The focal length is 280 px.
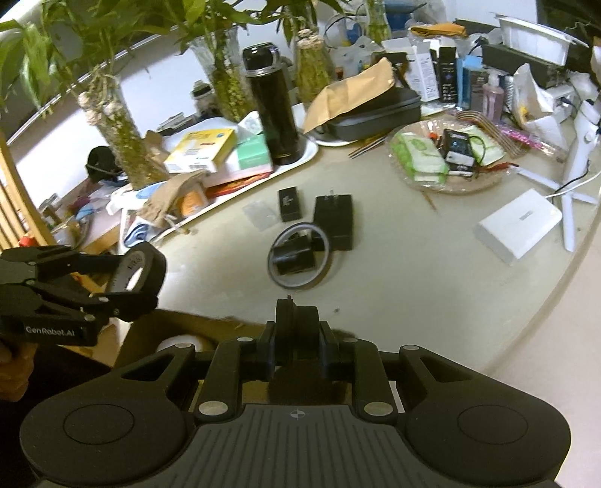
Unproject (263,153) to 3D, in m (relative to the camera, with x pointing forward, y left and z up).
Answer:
(0.479, 0.062, 0.193)

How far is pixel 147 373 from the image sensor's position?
0.071 metres

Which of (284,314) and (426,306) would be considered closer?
(284,314)

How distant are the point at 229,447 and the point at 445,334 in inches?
11.15

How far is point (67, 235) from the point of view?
2.251 ft

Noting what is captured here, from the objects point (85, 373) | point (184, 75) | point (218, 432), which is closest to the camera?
point (218, 432)

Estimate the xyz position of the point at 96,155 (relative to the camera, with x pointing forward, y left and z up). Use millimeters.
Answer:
(674, 635, 333)

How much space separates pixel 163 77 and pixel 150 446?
1.152 m

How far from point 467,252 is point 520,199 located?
0.144 meters

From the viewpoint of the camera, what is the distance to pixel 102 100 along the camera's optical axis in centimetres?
25.8

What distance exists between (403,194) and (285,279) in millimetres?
231

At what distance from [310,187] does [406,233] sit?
0.626ft

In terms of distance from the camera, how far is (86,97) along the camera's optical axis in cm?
26.4

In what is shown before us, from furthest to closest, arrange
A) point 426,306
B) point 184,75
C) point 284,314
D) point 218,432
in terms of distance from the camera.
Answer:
point 184,75
point 426,306
point 284,314
point 218,432

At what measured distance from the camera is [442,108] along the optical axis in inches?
21.89

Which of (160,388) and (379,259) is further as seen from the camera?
(379,259)

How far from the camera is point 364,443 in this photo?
0.046 m

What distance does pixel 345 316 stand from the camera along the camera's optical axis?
30.9cm

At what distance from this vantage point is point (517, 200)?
0.324 metres

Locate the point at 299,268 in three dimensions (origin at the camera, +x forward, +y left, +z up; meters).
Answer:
(0.338, -0.002, -0.010)

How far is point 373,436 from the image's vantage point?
0.047m

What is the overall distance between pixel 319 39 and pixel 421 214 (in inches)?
14.75

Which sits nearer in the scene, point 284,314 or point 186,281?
point 284,314
